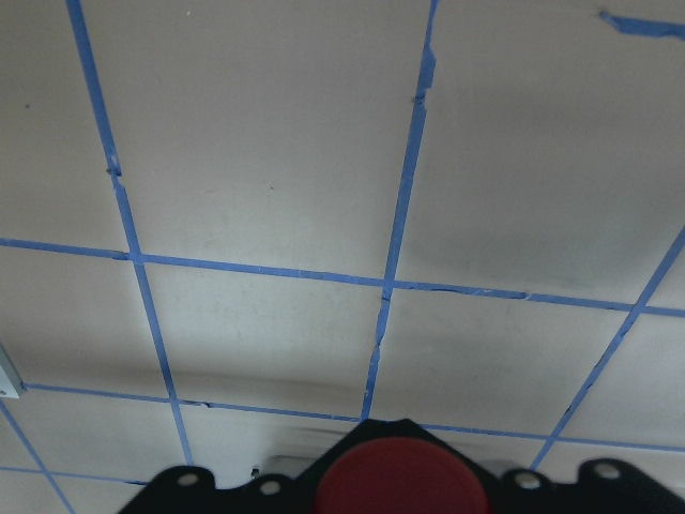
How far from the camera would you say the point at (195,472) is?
11.2 cm
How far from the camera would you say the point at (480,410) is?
59.5 cm
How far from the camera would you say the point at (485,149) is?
37.6 cm
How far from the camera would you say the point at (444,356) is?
53.4 cm
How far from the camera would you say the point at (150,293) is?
50.1 cm
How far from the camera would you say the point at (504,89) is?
34.6 cm
